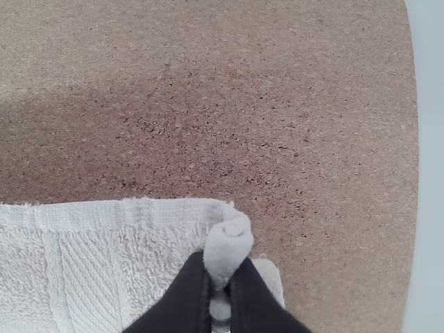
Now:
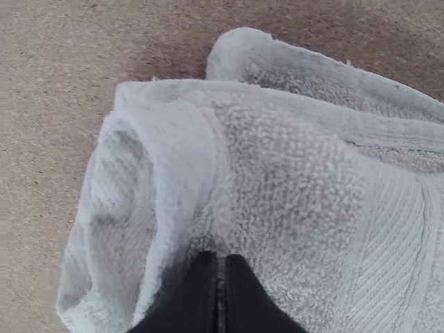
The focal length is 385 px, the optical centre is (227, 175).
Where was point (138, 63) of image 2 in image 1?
out of view
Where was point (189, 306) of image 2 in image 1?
on the gripper
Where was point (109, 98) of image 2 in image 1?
out of view
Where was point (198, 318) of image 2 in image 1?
on the gripper
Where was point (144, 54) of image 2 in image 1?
out of view
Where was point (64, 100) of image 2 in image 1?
out of view
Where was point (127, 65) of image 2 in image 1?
out of view
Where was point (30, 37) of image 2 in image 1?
out of view
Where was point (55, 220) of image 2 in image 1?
out of view
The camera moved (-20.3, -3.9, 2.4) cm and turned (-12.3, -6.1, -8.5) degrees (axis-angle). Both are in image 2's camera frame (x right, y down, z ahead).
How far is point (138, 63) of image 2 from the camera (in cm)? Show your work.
Match in image 1: out of view, so can't triangulate
Depth by eye ~ 12.7 cm
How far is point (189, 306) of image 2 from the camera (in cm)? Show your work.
Match in image 1: it moves with the camera, so can't triangulate
Depth by eye ~ 6.2 cm
